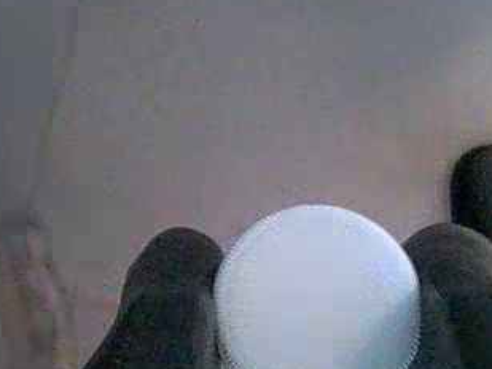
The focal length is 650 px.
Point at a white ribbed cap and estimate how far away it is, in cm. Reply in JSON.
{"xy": [317, 287], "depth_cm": 8.4}
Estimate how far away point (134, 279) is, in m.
0.086
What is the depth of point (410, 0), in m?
0.589
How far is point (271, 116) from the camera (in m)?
0.616
